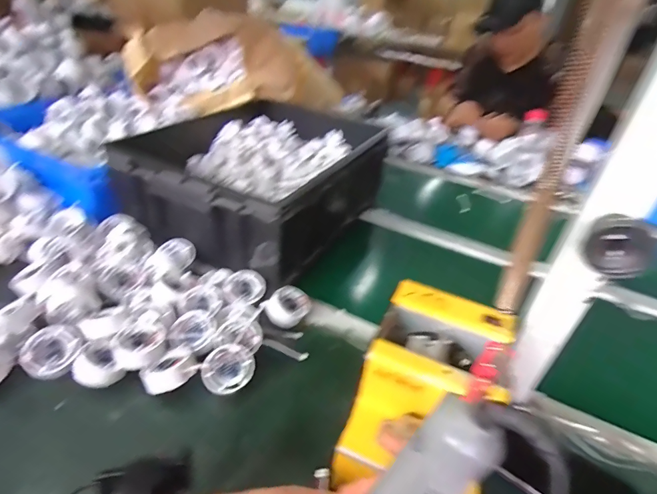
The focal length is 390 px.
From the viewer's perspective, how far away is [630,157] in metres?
0.322

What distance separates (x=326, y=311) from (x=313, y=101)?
2.900 ft

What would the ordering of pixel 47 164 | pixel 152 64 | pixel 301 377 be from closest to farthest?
1. pixel 301 377
2. pixel 47 164
3. pixel 152 64

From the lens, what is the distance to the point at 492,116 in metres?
1.450

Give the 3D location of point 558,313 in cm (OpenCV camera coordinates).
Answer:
(24.2, 7.0, 41.3)

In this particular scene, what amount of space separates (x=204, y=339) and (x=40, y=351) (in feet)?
0.606

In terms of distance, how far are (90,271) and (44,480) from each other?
298 millimetres

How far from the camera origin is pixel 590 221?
356 mm

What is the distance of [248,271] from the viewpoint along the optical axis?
601mm

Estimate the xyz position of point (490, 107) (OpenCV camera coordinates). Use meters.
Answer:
(0.661, -0.572, 1.602)

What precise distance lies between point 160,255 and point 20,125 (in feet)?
1.724

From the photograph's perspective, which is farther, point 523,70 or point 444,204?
point 523,70

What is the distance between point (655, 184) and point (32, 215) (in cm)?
84.7

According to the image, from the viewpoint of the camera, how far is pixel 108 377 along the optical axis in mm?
462

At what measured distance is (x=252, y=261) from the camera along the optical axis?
0.607 meters

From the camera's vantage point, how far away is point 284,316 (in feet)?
1.871

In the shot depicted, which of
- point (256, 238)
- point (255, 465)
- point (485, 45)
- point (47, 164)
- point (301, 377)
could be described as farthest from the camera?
point (485, 45)

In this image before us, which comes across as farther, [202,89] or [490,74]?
[490,74]

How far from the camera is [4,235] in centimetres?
64.7

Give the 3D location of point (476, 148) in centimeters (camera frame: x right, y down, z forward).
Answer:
(46.5, -31.1, 123.5)

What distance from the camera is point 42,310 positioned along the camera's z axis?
0.514 meters

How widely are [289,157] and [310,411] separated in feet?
1.892
